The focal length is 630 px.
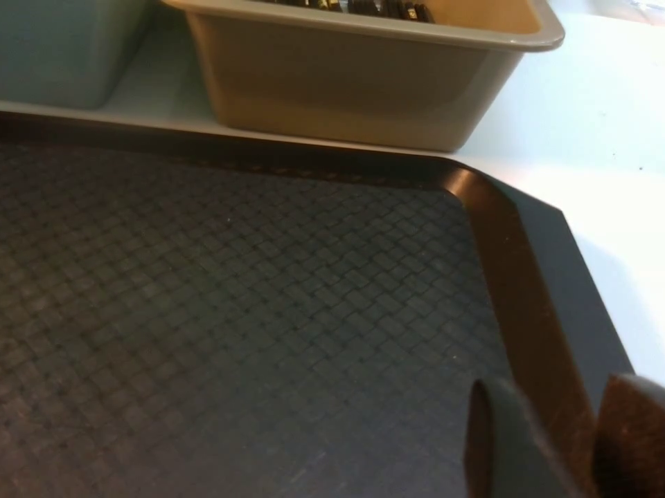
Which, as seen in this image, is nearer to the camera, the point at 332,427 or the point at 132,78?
the point at 332,427

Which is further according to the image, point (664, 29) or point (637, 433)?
point (664, 29)

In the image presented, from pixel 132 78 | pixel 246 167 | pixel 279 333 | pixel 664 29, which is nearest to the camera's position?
pixel 279 333

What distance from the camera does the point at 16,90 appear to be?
0.392 m

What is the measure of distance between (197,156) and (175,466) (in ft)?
0.647

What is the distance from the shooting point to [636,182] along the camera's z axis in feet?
1.383

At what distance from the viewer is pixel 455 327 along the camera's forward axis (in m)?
0.296

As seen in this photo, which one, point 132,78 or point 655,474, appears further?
point 132,78

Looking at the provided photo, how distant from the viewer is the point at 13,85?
38.8 cm

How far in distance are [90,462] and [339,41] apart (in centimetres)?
24.0

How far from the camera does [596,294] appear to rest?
284 millimetres

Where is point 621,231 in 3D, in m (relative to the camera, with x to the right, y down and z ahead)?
(0.172, -0.010, 0.378)

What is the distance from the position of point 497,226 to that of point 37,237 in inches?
9.22

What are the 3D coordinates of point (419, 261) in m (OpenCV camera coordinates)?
(0.046, 0.007, 0.328)

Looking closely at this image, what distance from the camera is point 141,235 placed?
317 millimetres

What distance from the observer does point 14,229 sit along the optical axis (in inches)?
12.19

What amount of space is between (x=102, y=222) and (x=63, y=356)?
85 millimetres

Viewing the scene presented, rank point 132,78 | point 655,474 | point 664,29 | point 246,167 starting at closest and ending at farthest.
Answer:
point 655,474 → point 246,167 → point 132,78 → point 664,29

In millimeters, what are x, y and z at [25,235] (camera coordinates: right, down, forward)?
(-150, -7, 308)

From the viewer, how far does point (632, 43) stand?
1.982ft

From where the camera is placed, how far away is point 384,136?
40.6 cm

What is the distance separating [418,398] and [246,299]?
3.58 inches

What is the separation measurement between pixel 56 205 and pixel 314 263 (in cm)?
13.7
